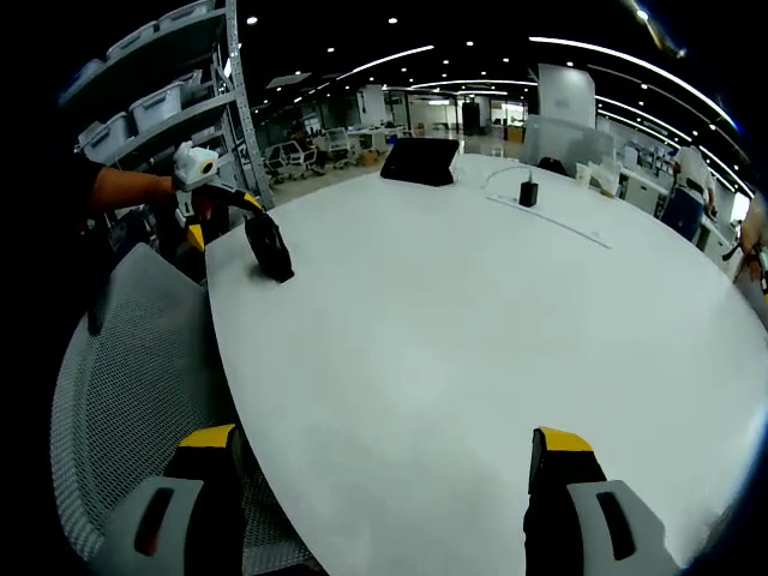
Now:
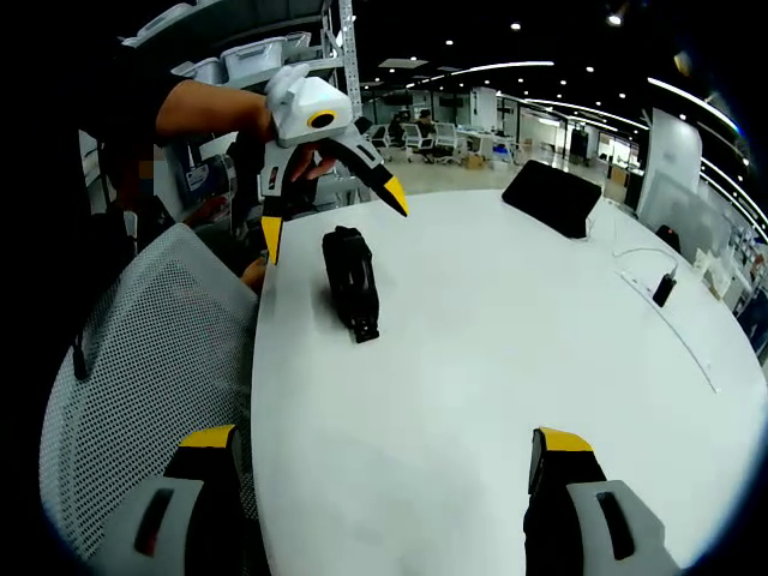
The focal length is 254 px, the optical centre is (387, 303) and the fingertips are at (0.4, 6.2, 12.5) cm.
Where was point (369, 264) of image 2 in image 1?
[277, 230]
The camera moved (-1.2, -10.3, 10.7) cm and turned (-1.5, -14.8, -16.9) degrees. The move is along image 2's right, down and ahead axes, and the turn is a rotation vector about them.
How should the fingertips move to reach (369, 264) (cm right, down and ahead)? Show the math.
In image 1: (277, 230)
Lens distortion: too large to triangulate
Depth by eye ≈ 24.8 cm
Right of the camera = (x - centre x) * depth / focal length = (369 - 387) * 24.8 / 254 = -1.8 cm
Down from the camera = (y - centre y) * depth / focal length = (264 - 303) * 24.8 / 254 = -3.8 cm
From the fingertips = (right, down, depth) - fingertips = (-1.8, -3.8, 24.8) - (0.4, 6.2, 12.5) = (-2.2, -10.0, 12.3) cm
Between the fingers? no
